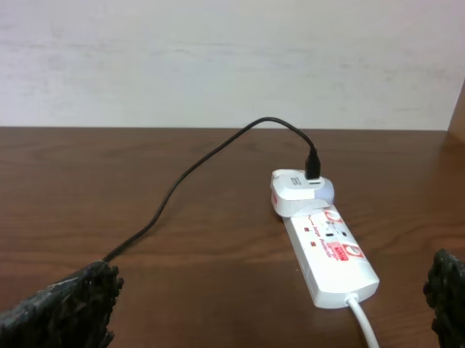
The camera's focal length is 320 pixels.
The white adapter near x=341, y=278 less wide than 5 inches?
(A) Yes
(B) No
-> (A) Yes
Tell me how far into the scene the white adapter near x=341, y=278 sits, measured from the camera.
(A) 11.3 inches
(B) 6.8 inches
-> (A) 11.3 inches
